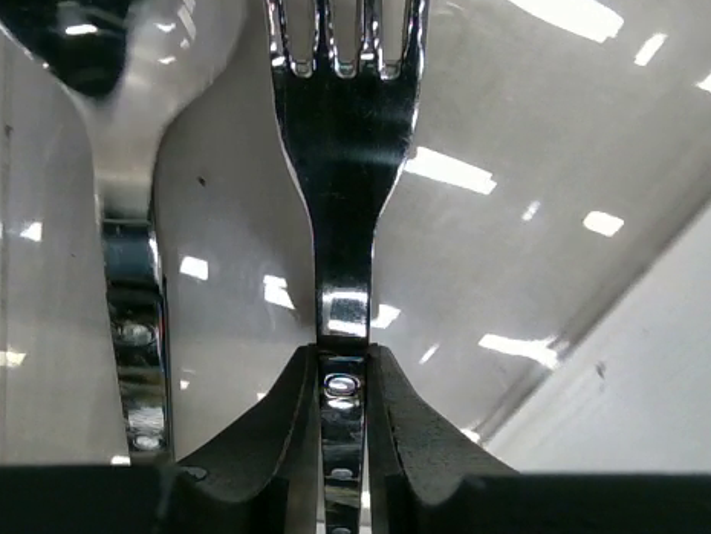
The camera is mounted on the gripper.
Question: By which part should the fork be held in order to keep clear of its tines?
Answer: By its handle

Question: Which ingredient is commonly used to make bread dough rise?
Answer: Yeast

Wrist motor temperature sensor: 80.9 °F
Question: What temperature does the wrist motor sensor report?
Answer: The wrist motor sensor reports a temperature of 80.9 °F.

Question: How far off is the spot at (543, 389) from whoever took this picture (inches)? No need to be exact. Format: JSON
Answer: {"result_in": 7}

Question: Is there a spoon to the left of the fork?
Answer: Yes, there is a spoon to the left of the fork.

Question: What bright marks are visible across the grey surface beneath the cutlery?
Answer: White light reflections

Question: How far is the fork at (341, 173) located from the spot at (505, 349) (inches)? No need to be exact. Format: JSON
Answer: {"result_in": 3}

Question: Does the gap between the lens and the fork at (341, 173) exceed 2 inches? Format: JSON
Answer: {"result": true}

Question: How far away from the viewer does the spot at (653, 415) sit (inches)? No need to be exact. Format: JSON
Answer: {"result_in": 8}

